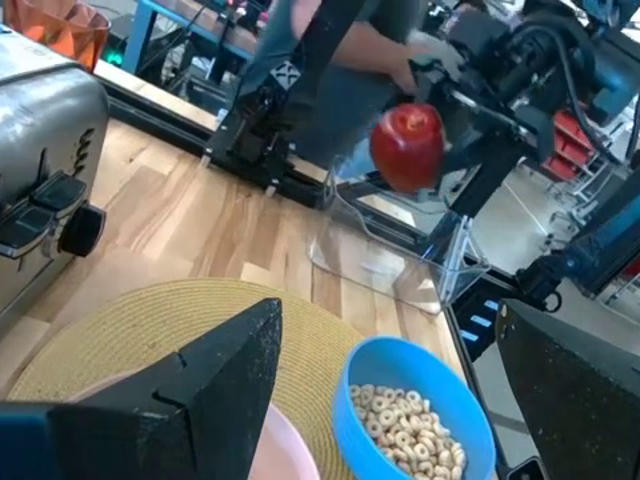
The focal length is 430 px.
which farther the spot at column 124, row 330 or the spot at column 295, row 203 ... The spot at column 295, row 203
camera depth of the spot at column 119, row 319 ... 388 mm
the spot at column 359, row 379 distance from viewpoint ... 418 mm
